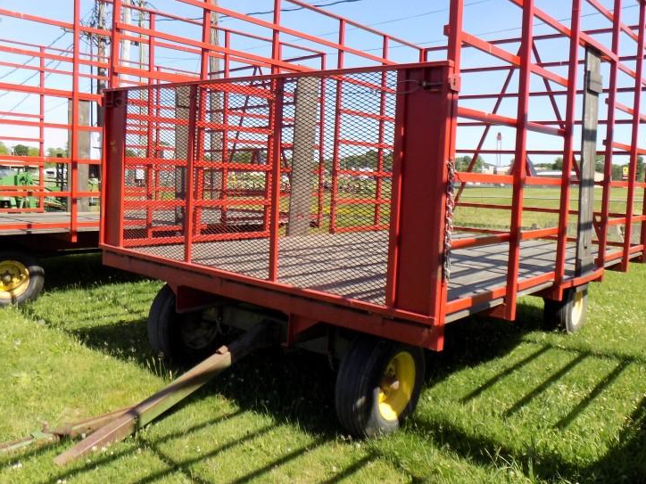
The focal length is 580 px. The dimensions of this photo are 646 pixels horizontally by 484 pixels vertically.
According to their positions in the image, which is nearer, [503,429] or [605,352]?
[503,429]

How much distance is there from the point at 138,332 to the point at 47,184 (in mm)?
8972

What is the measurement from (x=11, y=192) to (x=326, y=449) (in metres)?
6.31

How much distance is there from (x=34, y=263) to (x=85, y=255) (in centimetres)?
324

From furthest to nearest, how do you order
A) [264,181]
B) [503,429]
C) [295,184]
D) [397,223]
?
[295,184]
[264,181]
[503,429]
[397,223]

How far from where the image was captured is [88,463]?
3.21 meters

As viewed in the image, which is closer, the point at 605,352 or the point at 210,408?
the point at 210,408

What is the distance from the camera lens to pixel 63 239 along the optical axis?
22.7 ft

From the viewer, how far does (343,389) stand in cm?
348

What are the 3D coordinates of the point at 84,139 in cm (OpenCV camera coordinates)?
(-308, -133, 736)

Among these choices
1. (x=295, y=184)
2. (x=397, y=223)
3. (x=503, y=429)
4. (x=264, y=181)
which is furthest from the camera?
(x=295, y=184)

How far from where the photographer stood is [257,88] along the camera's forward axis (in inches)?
156

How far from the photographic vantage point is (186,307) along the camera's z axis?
4.42m

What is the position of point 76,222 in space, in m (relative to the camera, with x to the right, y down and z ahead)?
(-2.88, -0.23, 6.70)

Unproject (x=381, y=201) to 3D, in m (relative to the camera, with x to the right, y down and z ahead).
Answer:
(0.34, -0.24, 3.38)

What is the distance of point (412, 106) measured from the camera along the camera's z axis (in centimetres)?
299

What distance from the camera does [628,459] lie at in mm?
3432

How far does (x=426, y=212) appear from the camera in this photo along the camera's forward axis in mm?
3012

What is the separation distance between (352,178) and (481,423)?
1847 millimetres

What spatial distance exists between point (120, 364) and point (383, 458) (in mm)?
2372

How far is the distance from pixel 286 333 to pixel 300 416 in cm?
55

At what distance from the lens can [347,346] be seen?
3.79 metres
